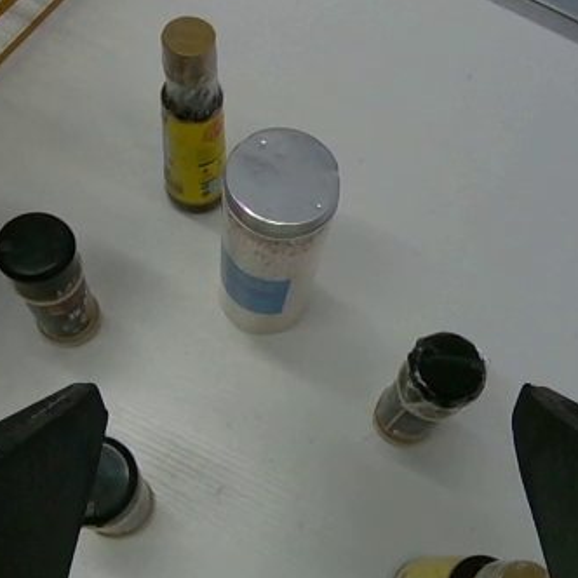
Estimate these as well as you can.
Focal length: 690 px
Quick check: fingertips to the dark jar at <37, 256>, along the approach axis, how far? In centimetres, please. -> 16.3 centimeters
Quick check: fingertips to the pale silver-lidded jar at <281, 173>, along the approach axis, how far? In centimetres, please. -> 18.3 centimeters
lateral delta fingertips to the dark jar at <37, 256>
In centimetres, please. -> Left 13.7 centimeters
